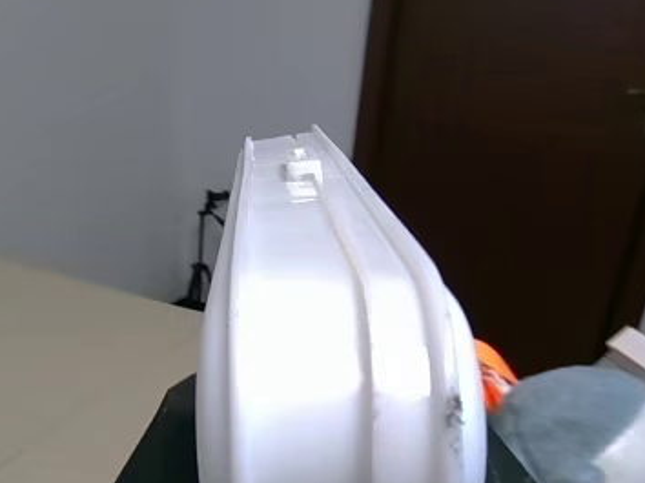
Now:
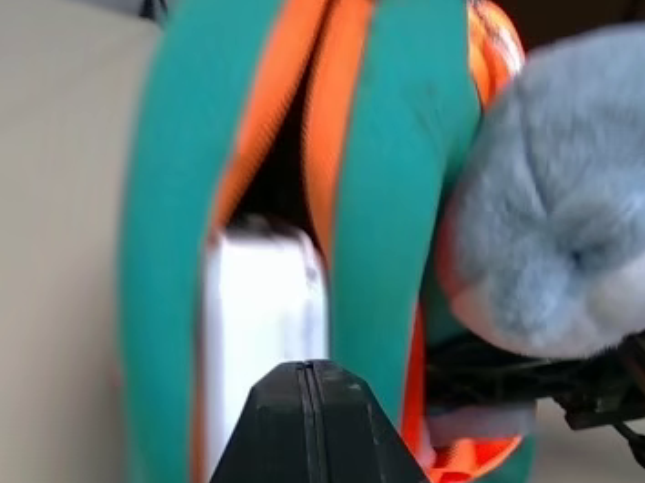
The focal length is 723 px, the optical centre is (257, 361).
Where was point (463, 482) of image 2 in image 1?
out of view
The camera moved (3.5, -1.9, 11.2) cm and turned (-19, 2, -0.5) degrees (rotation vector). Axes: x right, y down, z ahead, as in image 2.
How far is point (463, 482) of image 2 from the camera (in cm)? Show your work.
Same point in image 1: out of view, so can't triangulate
Estimated depth ≈ 25.1 cm
